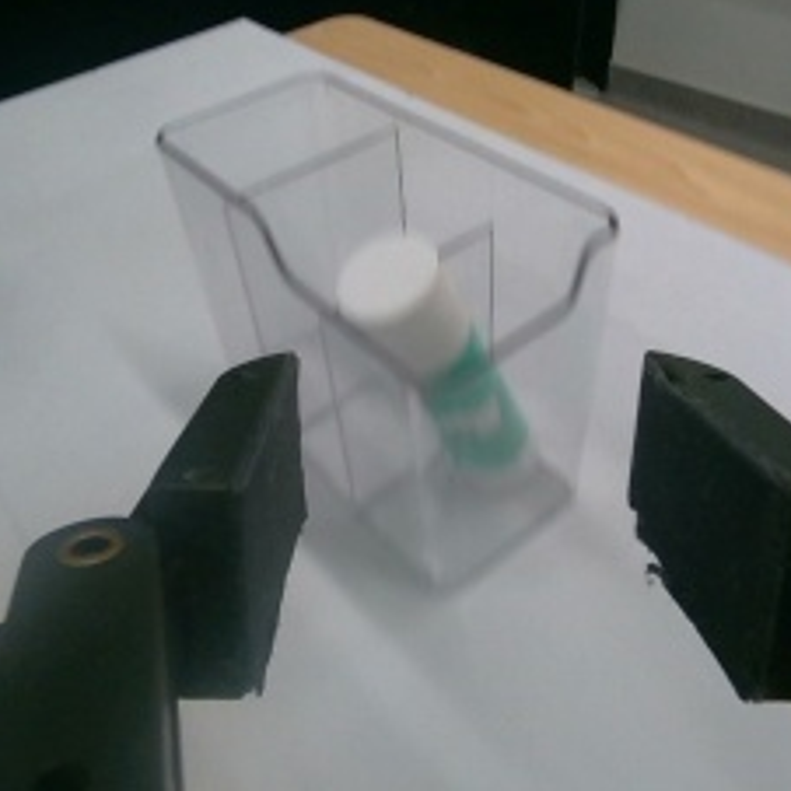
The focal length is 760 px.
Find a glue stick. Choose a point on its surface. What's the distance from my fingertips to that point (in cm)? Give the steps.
Where the fingertips would meet: pixel (461, 414), depth ≈ 11.2 cm
Glue stick: pixel (400, 302), depth ≈ 17.5 cm
Forward = object depth - fingertip depth = 17.5 - 11.2 = 6.3 cm
Right of the fingertips ≈ -0.9 cm
Down from the fingertips ≈ -2.2 cm
Straight-line distance = sqrt(forward^2 + right^2 + down^2) = sqrt(6.3^2 + (-0.9)^2 + (-2.2)^2) = 6.7 cm
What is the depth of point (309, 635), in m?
0.215
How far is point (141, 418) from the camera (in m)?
0.284
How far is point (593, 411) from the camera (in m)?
0.269
